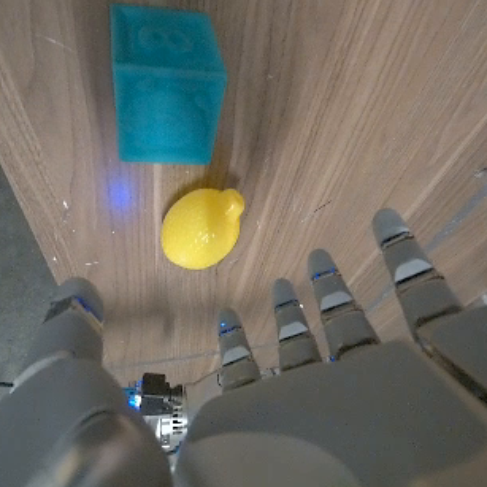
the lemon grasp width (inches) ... 2.6
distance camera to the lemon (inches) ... 11.4
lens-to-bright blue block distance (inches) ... 6.9
